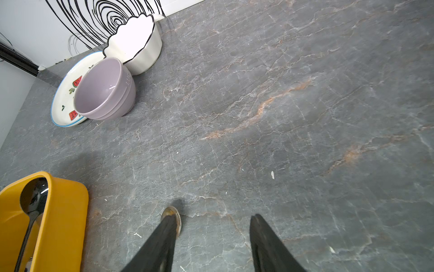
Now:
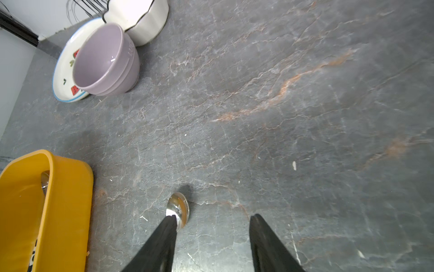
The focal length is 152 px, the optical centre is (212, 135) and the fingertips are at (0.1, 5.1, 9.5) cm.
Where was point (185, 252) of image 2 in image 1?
[178, 265]
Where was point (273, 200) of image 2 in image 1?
[256, 208]
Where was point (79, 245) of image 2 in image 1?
[73, 267]
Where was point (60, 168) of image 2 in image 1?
[58, 189]
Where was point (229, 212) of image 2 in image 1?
[218, 222]
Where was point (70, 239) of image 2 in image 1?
[63, 261]
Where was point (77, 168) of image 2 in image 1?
[74, 188]
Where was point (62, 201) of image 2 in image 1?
[57, 221]
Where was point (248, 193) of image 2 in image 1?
[235, 203]
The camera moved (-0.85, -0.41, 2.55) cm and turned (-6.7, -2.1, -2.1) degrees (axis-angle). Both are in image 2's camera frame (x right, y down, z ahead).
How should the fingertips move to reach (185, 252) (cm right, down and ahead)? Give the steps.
Match in image 1: (178, 265)
Lens distortion: small
Corrected for the turn = (178, 265) rotated by (6.7, 2.1, 2.1) degrees = (182, 235)
Parallax in y = 235 − 252 = -17 px
Pixels from centre = 235 − 135 = 100 px
Depth = (focal length × move down − pixels from centre × move ahead) / parallax = (152 × (-0.41) − 100 × 2.55) / (-17) = (-62.32 − 255) / (-17) = -317.32 / (-17) = 18.7 cm
Right of the camera ≈ -3.3 cm
Down from the camera ≈ 13.4 cm
From the fingertips = (right, down, depth) − fingertips = (-3.3, 13.4, 18.7) − (0.1, 5.1, 9.5) = (-3.4, 8.3, 9.2) cm
Between the fingers? no
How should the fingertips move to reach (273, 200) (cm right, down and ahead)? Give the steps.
Match in image 1: (256, 208)
Lens distortion: small
Corrected for the turn = (256, 208) rotated by (6.7, 2.1, 2.1) degrees = (258, 189)
Parallax in x = 258 − 273 = -15 px
Pixels from centre = 258 − 212 = 46 px
Depth = (focal length × move right − pixels from centre × move ahead) / parallax = (152 × (-0.85) − 46 × 2.55) / (-15) = (-129.2 − 117.3) / (-15) = -246.5 / (-15) = 16.4 cm
Right of the camera ≈ 6.6 cm
Down from the camera ≈ 6.6 cm
From the fingertips = (right, down, depth) − fingertips = (6.6, 6.6, 16.4) − (0.1, 5.1, 9.5) = (6.5, 1.5, 6.9) cm
Between the fingers? no
